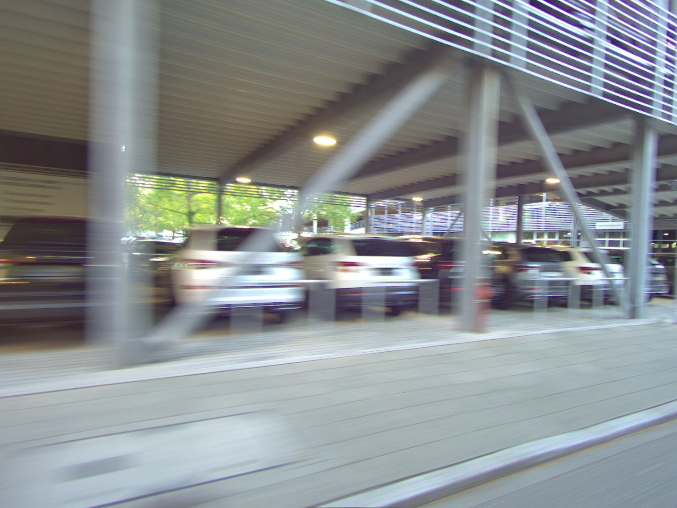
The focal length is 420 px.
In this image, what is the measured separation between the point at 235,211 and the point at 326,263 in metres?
48.0

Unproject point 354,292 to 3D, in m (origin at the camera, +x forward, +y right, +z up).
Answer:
(7.05, 0.28, -0.62)

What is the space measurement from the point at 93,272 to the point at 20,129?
15584 mm

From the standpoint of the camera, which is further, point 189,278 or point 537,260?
point 537,260

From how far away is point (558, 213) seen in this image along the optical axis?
32.5m

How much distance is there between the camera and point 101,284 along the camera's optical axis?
5.37m

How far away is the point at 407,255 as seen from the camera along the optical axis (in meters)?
7.80

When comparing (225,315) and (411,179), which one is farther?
(411,179)

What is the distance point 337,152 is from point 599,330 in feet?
17.6

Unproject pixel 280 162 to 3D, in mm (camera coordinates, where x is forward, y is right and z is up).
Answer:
(21010, -2893, 4401)

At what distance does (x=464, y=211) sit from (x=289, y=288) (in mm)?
3219

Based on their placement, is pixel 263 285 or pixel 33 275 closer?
pixel 33 275

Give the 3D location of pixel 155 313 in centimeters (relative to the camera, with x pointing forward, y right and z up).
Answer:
(762, -329, -104)

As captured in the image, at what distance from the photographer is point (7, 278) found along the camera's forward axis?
188 inches

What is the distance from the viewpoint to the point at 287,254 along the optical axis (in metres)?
6.53

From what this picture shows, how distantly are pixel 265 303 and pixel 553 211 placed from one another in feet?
106

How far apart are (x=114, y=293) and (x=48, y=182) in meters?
15.8

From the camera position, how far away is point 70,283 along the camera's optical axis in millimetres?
5071

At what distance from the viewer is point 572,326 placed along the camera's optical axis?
7109 mm

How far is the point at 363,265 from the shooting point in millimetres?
7254

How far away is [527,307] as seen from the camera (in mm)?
9423

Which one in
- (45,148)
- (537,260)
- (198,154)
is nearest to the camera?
(537,260)

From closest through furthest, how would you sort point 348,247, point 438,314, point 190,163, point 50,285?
point 50,285 < point 348,247 < point 438,314 < point 190,163
